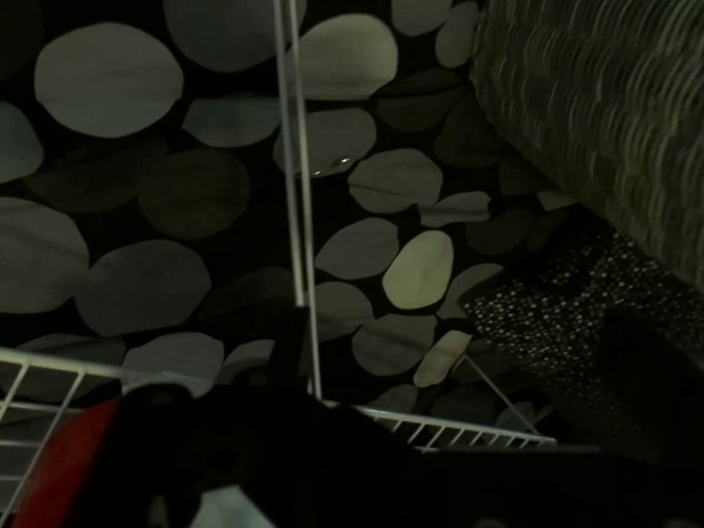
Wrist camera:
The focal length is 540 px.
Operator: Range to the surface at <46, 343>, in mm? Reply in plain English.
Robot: The distance from the camera to the surface at <46, 343> is 433 mm.
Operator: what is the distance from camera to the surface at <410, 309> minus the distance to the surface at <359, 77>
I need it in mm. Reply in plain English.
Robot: The front-to-back separation from the surface at <359, 77> back to the surface at <410, 309> is 181 mm.
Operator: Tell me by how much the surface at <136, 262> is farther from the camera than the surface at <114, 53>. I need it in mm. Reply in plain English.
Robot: Depth-wise, the surface at <136, 262> exceeds the surface at <114, 53> by 96 mm.
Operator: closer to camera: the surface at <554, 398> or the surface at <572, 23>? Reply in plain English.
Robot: Measured from the camera, the closer of the surface at <554, 398> and the surface at <572, 23> is the surface at <572, 23>.
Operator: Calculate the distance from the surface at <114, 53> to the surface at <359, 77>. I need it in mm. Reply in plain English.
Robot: Measured point to point, the surface at <114, 53> and the surface at <359, 77> are 161 mm apart.
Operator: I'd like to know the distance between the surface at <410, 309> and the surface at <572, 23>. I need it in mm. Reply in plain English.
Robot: The surface at <410, 309> and the surface at <572, 23> are 321 mm apart.
